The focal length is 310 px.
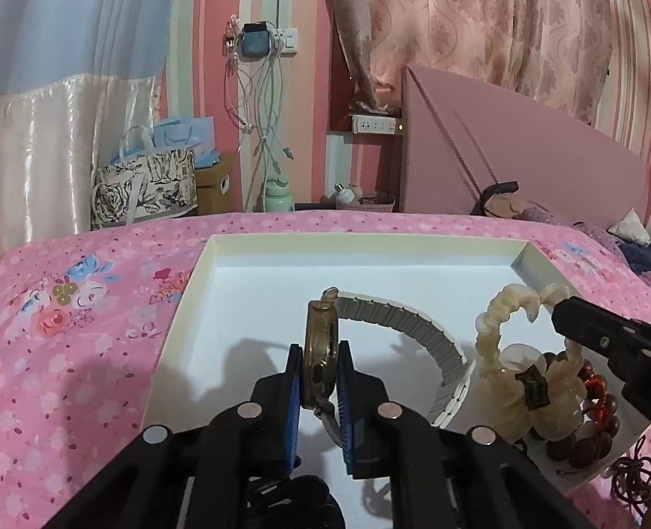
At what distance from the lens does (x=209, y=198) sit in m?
0.741

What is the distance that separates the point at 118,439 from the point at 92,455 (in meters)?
0.021

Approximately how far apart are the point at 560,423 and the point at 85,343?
31.8 centimetres

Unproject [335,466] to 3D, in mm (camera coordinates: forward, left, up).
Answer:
(129, -6, -101)

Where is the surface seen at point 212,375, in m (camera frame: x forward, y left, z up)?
(0.172, 0.070, -0.069)

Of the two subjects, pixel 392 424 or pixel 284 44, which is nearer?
pixel 392 424

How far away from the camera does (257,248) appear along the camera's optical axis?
263mm

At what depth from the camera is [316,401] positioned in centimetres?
10.6

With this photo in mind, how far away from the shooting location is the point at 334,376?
0.348 feet

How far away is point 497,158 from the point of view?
0.940 metres

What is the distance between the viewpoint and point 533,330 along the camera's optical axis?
0.217 meters

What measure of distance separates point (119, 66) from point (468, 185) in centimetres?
110.7

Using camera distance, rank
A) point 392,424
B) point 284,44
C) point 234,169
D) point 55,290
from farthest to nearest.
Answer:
point 234,169 → point 284,44 → point 55,290 → point 392,424

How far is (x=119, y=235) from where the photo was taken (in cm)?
30.3

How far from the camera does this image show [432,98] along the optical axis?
0.838 meters

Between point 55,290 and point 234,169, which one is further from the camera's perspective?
point 234,169

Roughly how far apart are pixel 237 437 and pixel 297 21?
104.5 cm
